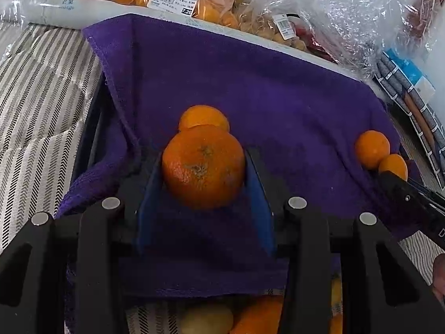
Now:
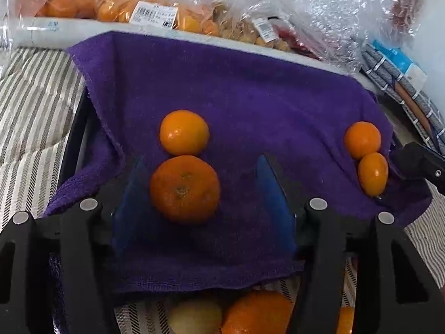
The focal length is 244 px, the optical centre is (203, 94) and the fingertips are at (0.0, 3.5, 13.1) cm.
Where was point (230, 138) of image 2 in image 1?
[245, 137]
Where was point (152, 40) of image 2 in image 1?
[173, 27]
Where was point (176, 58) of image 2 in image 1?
[195, 48]
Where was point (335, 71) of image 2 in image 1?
[350, 76]
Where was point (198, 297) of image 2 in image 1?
[210, 303]
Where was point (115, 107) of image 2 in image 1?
[132, 96]
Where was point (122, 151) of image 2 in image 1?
[138, 145]
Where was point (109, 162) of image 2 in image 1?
[125, 155]
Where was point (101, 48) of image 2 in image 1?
[119, 31]
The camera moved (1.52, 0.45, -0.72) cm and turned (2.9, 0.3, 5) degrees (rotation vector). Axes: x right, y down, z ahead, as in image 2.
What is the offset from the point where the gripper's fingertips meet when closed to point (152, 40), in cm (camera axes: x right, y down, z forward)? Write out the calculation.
Match in image 1: (173, 27)
Lens distortion: small
Without the rotation = (173, 27) rotated by (-2.9, -0.3, -5) degrees = (167, 43)
Parallax in x = 167 − 152 = 15 px
Pixels from centre = 167 − 203 = -36 px
Depth = (focal length × move right − pixels from centre × move ahead) / parallax = (244 × 1.52 − (-36) × (-0.72)) / 15 = (370.88 − 25.92) / 15 = 344.96 / 15 = 23.0 cm
Right of the camera = (x − centre x) × depth / focal length = (152 − 203) × 23.0 / 244 = -4.8 cm
Down from the camera = (y − centre y) × depth / focal length = (40 − 94) × 23.0 / 244 = -5.1 cm
From the fingertips = (right, down, depth) − fingertips = (-4.8, -5.1, 23.0) − (0.0, 3.5, 13.1) = (-4.8, -8.6, 9.9) cm
Between the fingers? no
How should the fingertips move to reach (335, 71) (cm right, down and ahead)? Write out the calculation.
Match in image 1: (350, 76)
Lens distortion: too large to triangulate
Estimated depth ≈ 30.1 cm
Right of the camera ≈ 18.3 cm
Down from the camera ≈ -3.1 cm
From the fingertips = (right, down, depth) − fingertips = (18.3, -3.1, 30.1) − (0.0, 3.5, 13.1) = (18.3, -6.6, 17.0) cm
Between the fingers? no
